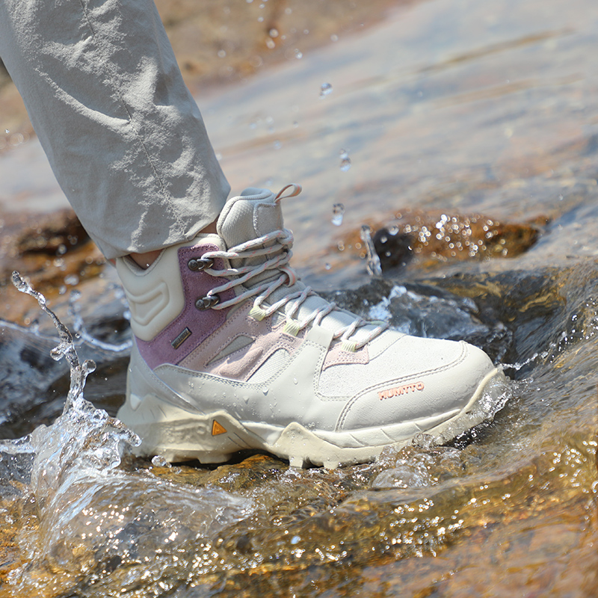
Let me know the length of the rubber outsole seen at column 291, row 438. Report lengths in cm. 26.6
